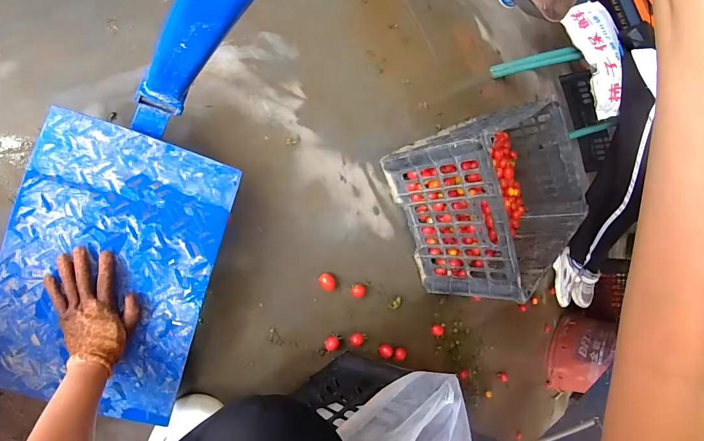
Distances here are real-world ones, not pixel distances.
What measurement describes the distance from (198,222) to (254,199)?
0.573 feet

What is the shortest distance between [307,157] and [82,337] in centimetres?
51.4

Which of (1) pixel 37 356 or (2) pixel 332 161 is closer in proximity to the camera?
(1) pixel 37 356

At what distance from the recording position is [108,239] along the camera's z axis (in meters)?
0.443

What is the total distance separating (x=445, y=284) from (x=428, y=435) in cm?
34.2

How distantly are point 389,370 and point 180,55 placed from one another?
0.587m

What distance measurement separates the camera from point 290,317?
27.74 inches

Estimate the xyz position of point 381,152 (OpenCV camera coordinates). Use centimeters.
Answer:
(6.8, -15.1, 87.0)

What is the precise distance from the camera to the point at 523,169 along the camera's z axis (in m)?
1.096

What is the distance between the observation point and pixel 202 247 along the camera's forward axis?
0.520m

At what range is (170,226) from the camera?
1.615ft

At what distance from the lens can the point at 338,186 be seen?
2.612 feet

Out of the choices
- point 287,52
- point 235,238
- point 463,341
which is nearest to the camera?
point 235,238

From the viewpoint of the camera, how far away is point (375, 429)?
520 millimetres

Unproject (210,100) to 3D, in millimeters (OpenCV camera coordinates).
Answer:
(-236, -217, 641)

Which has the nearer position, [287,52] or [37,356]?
[37,356]

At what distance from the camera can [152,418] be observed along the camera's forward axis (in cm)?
45.5

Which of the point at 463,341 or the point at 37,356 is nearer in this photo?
the point at 37,356

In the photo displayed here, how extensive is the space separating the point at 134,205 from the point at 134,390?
0.257 metres

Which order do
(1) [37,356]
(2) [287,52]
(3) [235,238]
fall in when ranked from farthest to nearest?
(2) [287,52] → (3) [235,238] → (1) [37,356]

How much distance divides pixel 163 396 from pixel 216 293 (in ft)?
0.691

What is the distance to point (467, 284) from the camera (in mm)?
814

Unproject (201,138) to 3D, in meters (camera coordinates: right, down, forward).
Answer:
(-0.252, -0.146, 0.639)
